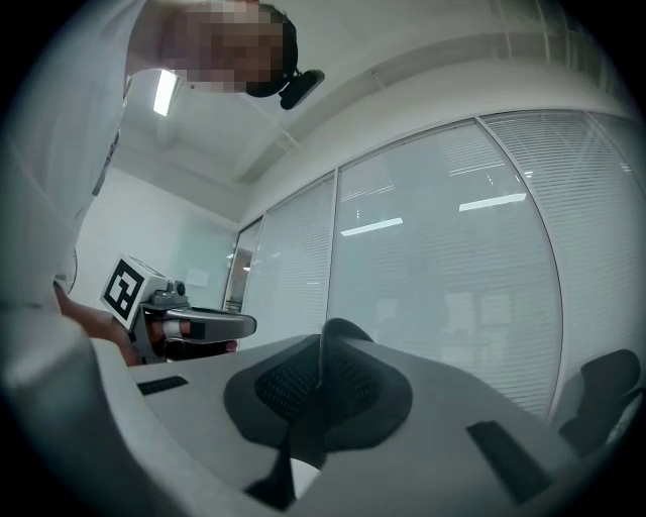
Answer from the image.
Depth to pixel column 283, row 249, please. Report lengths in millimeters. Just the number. 1218
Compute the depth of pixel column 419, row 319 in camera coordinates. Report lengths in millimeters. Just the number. 507
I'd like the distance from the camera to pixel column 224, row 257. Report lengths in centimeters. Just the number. 201.7
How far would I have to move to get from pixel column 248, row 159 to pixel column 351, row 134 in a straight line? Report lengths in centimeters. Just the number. 174.8
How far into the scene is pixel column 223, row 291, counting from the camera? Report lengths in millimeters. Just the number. 1911
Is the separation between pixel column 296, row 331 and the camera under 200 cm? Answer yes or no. yes
